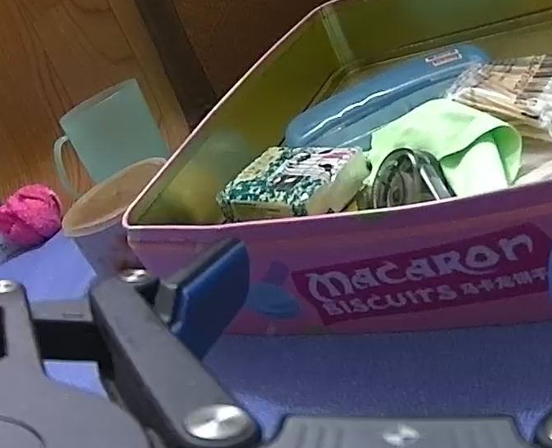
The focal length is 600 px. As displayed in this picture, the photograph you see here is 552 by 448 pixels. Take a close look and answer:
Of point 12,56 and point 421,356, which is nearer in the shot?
point 421,356

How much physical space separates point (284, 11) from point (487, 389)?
1.413ft

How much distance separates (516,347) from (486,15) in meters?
0.326

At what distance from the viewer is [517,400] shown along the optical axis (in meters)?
0.203

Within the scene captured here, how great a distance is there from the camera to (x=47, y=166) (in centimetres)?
66.9

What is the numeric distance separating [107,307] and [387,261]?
0.489ft

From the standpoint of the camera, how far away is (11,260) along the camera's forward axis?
579 mm

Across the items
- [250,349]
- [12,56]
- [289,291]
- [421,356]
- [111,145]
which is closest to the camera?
[421,356]

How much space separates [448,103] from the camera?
0.980 ft

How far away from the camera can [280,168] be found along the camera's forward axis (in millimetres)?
349

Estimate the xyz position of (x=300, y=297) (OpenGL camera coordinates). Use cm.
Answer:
(1.0, -3.3, -26.8)

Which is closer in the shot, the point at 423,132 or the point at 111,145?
the point at 423,132

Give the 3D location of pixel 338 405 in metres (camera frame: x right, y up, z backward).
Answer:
(0.023, -0.076, -0.245)

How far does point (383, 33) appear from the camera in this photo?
0.499 meters

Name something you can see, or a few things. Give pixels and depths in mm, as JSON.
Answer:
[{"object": "pink biscuit tin", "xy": [496, 232], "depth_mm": 198}, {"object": "snack can", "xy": [102, 208], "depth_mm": 397}, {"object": "green cloth", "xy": [455, 144], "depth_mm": 282}]

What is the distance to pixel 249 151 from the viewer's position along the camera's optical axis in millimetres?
406

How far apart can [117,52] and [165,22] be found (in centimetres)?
7.4

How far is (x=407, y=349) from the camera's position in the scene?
0.251 m
